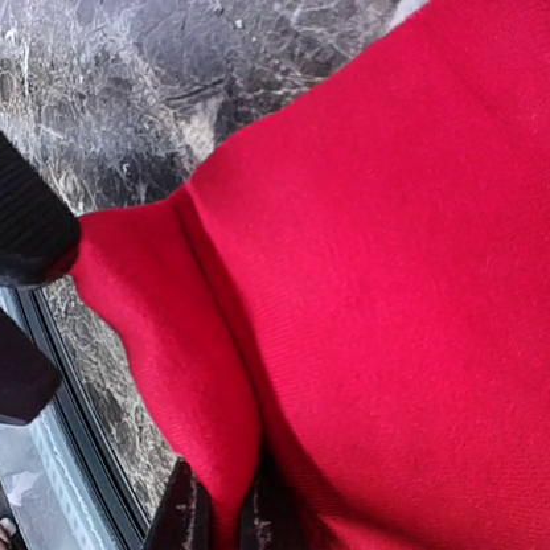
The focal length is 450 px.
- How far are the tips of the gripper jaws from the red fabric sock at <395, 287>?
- 47 millimetres from the fingertips.
